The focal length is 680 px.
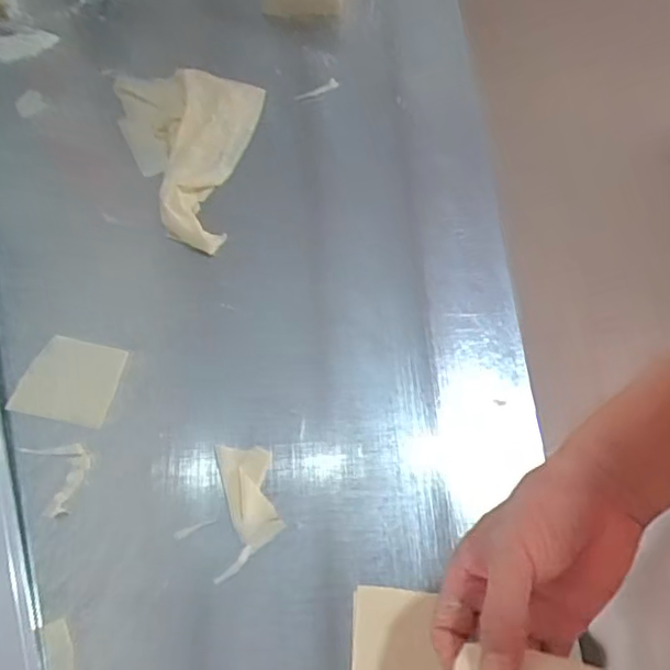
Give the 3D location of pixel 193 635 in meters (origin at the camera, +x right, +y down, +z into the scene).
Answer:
(-0.110, 0.234, 0.529)

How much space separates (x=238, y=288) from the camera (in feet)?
2.13

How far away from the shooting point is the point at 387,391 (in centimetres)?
61.2

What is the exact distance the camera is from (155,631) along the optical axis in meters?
0.53

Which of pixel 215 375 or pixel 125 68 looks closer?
pixel 215 375

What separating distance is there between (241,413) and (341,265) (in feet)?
0.56

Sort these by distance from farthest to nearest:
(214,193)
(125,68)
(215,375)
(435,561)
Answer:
(125,68)
(214,193)
(215,375)
(435,561)

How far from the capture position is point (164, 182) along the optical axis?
2.246 feet

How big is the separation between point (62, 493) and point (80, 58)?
486 millimetres

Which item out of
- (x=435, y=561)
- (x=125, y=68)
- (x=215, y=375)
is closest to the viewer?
(x=435, y=561)

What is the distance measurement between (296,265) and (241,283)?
5.6 centimetres

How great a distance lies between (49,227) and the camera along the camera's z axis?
0.69m

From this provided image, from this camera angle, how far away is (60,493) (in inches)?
22.39

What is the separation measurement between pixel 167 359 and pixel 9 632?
252mm

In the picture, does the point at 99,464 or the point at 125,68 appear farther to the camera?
the point at 125,68

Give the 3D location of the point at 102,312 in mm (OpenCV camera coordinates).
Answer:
(-221, -21, 648)

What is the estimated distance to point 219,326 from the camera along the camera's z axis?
2.101ft

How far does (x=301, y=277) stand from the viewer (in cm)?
65.4

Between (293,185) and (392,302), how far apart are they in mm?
164

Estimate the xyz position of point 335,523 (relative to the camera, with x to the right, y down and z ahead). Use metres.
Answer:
(0.000, 0.156, 0.564)

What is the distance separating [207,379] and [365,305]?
0.16m

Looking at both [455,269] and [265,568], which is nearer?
[265,568]

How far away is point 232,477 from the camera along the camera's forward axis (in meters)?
0.57
